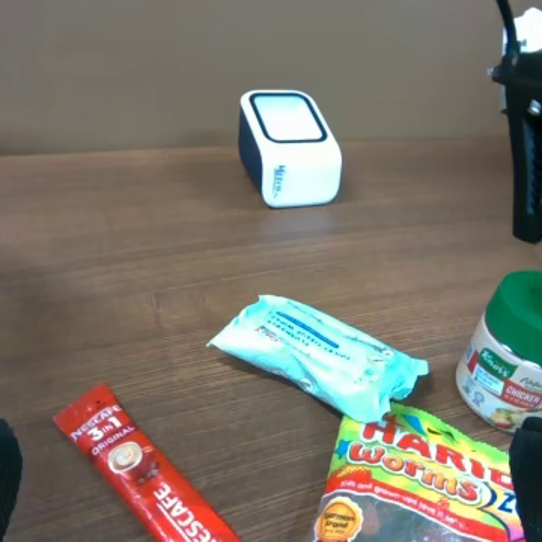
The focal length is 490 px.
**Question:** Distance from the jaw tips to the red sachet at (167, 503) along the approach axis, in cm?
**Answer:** 9 centimeters

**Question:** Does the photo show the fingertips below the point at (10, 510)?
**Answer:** no

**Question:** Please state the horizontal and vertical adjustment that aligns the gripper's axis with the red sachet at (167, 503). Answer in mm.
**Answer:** left by 50 millimeters, down by 137 millimeters

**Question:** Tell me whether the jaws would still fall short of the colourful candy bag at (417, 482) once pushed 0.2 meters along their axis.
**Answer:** no

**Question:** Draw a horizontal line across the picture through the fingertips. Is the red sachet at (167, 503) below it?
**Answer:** yes

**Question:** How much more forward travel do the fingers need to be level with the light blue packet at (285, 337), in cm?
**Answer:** 20 centimeters

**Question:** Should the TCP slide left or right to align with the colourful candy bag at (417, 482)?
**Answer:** right

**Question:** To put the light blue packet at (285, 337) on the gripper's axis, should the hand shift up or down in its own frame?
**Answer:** down

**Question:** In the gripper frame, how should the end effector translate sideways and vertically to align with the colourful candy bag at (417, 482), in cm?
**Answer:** right by 7 centimeters, down by 13 centimeters

